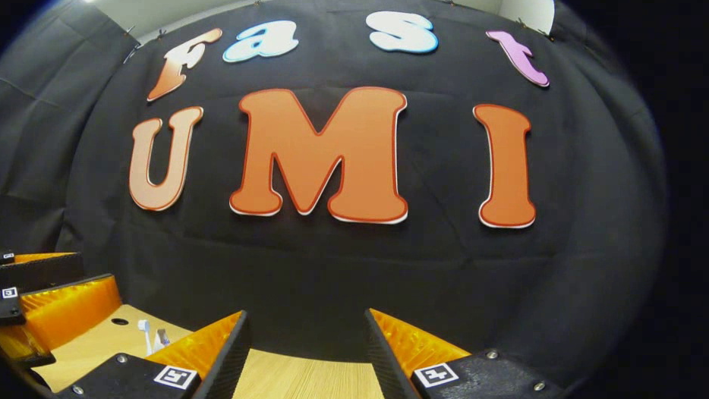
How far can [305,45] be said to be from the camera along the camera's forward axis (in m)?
0.482

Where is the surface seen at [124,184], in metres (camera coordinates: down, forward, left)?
(-0.073, 0.475, 0.621)

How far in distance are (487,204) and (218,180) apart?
512 mm

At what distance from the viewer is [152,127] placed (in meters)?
0.499

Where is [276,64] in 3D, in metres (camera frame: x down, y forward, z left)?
(-0.356, 0.478, 0.153)

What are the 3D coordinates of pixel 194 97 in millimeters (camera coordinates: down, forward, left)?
(-312, 489, 376)

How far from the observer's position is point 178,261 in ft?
1.433

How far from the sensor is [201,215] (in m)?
0.444

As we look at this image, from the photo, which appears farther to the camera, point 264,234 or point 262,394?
point 264,234

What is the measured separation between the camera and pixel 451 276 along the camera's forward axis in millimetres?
402

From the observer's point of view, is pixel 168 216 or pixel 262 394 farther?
pixel 168 216

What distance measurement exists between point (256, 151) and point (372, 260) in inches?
12.27

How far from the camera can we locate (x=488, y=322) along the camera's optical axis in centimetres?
38.4

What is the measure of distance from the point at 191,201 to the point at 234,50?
18.76 inches

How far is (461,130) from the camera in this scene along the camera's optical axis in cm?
41.8

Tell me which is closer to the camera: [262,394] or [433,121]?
[262,394]

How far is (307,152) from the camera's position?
435 millimetres

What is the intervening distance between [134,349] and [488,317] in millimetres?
732

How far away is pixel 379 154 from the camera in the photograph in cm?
42.2

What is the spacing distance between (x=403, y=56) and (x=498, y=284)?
1.766 ft

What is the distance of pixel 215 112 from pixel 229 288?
440 millimetres
